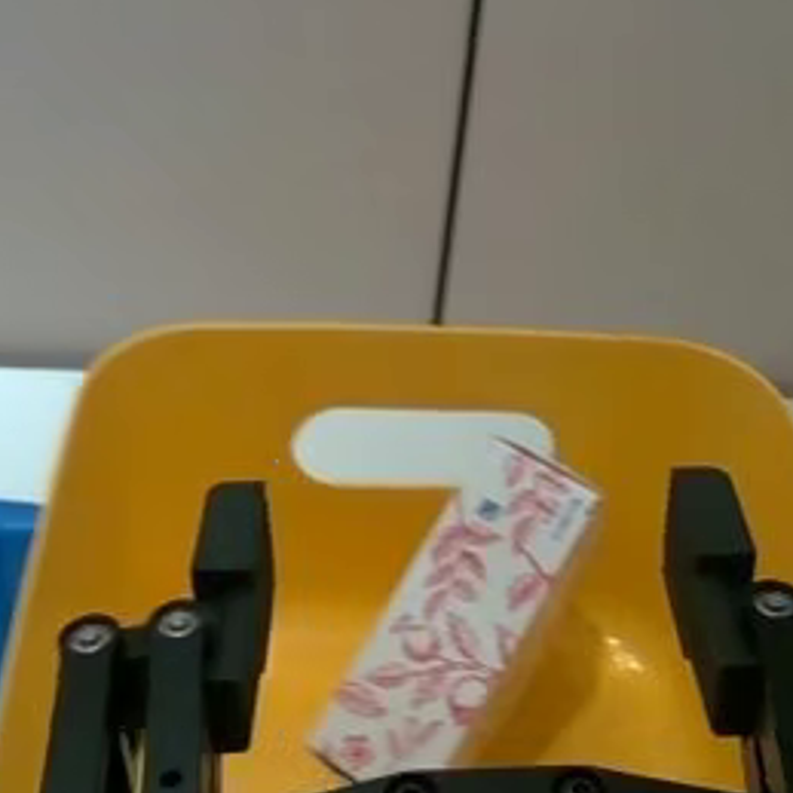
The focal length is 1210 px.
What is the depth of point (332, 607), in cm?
39.9
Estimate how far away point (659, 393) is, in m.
0.355
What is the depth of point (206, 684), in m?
0.151
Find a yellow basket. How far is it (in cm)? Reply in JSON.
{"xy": [185, 414], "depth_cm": 34.1}
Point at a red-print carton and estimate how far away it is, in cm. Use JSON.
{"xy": [442, 662], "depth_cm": 31.3}
